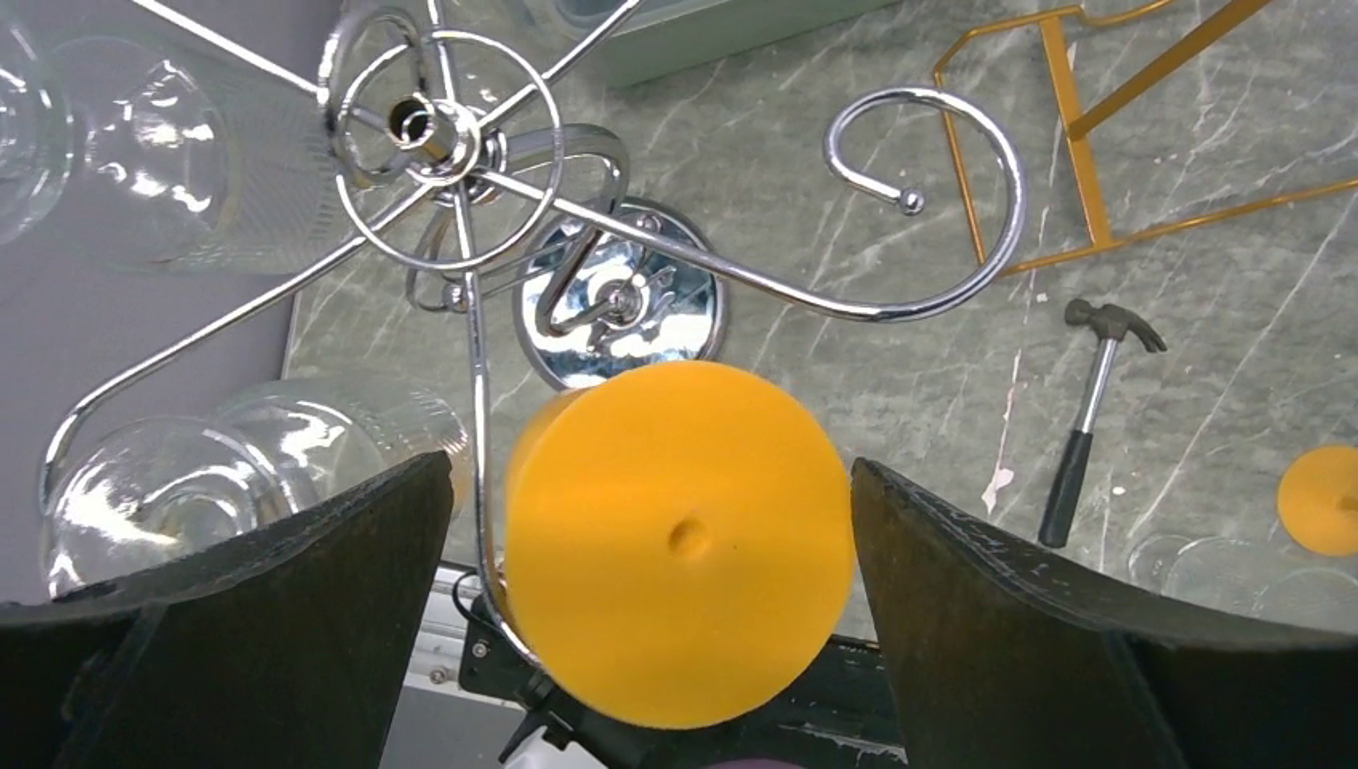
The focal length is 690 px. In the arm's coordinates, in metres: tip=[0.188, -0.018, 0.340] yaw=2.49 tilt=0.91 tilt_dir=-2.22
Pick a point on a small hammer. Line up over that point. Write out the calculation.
Small hammer: pixel (1110, 319)
Spot straight below the gripper: (648, 469)
Gap right in the picture ≈ 0.292 m
Gap up in the picture ≈ 0.076 m
Picture right, in the arm's axes = (cos(yaw), sin(yaw)) = (cos(2.49), sin(2.49)) = (-0.795, 0.606)
Picture up, in the arm's axes = (-sin(yaw), cos(yaw)) = (-0.606, -0.795)
Move = gap right × picture right + gap up × picture up = 0.292 × (-0.795, 0.606) + 0.076 × (-0.606, -0.795) = (-0.278, 0.117) m
Target = tip + move = (0.188, -0.018) + (-0.278, 0.117) = (-0.090, 0.099) m
Length of the move = √((-0.278)² + 0.117²) = 0.302 m
Lined up to begin with (within 0.02 m)? 0.302 ≥ 0.02, so no
